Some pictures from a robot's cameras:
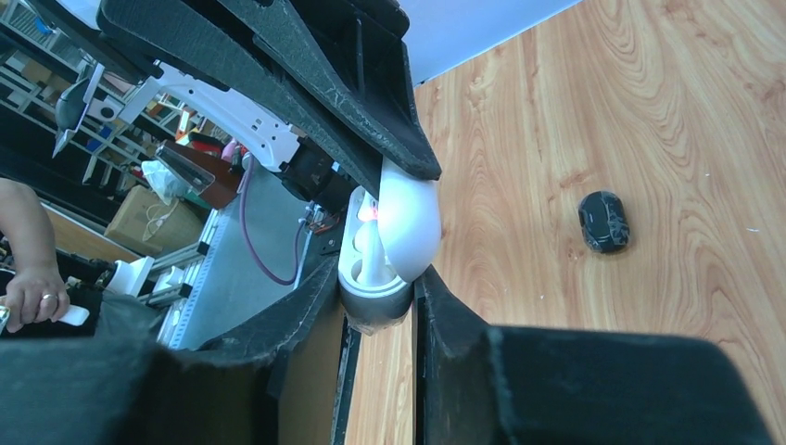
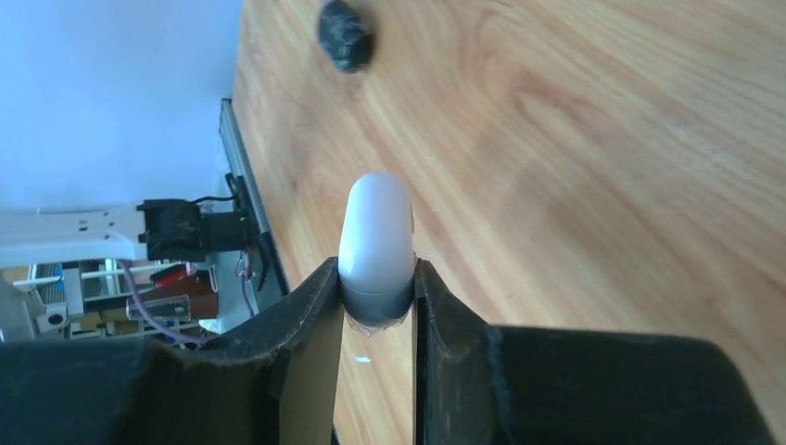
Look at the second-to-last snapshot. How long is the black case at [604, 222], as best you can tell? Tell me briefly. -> Approximately 6.3 cm.
